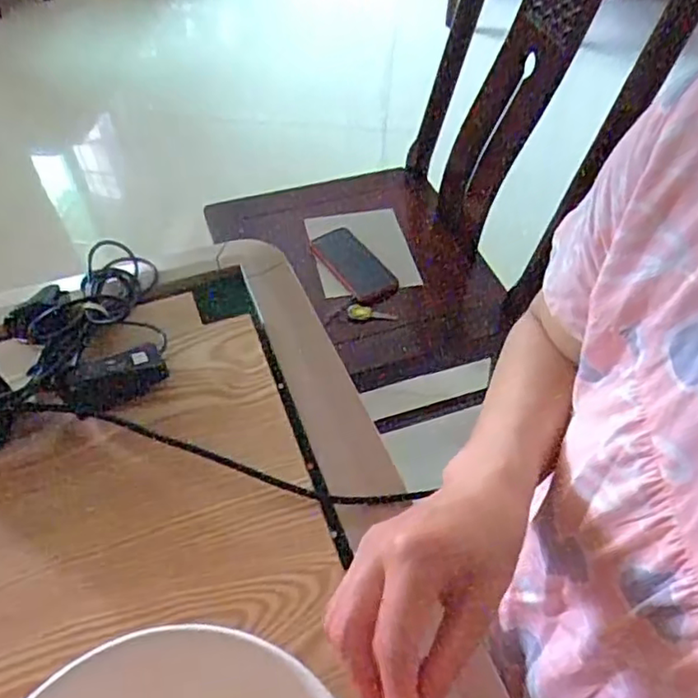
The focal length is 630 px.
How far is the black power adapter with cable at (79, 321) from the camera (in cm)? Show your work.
Endpoints: (101, 240), (100, 410)
Physical size ~ 14.1 cm
Size in the image = sqrt((101 - 100)**2 + (410 - 240)**2) = 170 px
Depth = focal length * physical size / size in the image = 630 * 14.1 / 170 = 52.3 cm
